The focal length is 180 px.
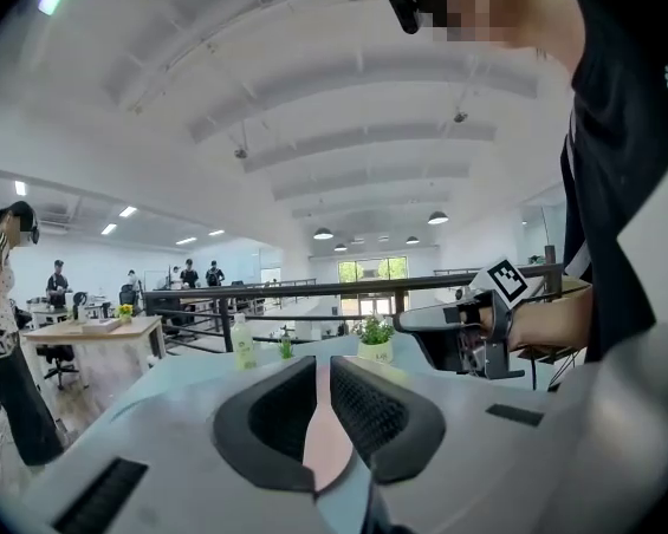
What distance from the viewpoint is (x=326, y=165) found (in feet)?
13.209

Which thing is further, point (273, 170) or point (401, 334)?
point (273, 170)

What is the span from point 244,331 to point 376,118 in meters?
3.801

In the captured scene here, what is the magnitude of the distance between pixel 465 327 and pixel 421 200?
608.4 cm

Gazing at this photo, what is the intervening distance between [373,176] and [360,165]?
1.673 feet

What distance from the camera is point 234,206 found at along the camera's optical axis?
3406mm

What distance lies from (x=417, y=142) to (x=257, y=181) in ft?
12.979

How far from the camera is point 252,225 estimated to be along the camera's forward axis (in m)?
4.084

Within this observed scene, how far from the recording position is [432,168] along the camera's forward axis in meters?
4.061

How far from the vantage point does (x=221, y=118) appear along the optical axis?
77.58 inches

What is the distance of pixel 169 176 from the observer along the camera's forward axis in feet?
6.102

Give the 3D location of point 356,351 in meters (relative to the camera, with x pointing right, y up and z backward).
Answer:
(0.096, -0.349, -0.696)

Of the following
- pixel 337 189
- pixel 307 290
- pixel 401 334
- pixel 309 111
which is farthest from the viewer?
pixel 337 189

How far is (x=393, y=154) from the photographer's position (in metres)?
3.634

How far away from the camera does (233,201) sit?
337.0cm

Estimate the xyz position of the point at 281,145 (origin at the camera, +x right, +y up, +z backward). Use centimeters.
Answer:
(-103.7, 250.6, -317.1)

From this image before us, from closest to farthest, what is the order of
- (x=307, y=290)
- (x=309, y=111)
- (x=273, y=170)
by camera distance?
(x=307, y=290)
(x=309, y=111)
(x=273, y=170)

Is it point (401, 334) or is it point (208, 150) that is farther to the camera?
point (208, 150)

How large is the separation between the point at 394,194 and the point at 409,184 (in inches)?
23.16

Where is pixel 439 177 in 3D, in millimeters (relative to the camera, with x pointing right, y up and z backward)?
(2814, 2366, -4131)

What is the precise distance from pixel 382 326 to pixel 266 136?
374.9cm

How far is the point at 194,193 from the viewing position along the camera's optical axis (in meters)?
2.363

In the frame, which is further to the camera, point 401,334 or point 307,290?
point 307,290
